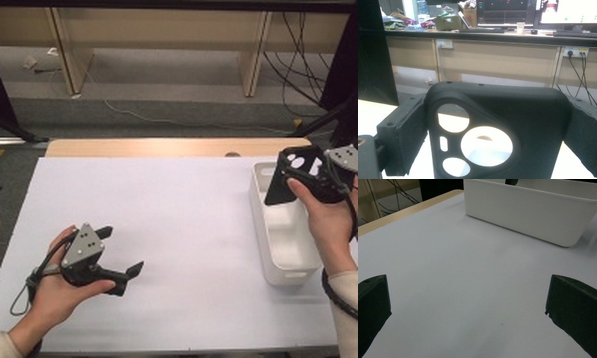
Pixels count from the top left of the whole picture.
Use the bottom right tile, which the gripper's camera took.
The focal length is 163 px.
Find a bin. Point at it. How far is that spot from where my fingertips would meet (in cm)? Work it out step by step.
Where the fingertips would meet: at (468, 279), depth ≈ 11.4 cm
Bin: at (528, 214), depth ≈ 32.4 cm
Ahead = object depth - fingertip depth = 32.4 - 11.4 = 21.0 cm
Right of the fingertips ≈ 13.8 cm
Down from the fingertips ≈ -11.6 cm
Distance = √(ahead² + right² + down²) = √(21.0² + 13.8² + (-11.6)²) = 27.7 cm
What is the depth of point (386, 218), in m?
0.48
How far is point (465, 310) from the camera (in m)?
0.22
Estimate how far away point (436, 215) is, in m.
0.45
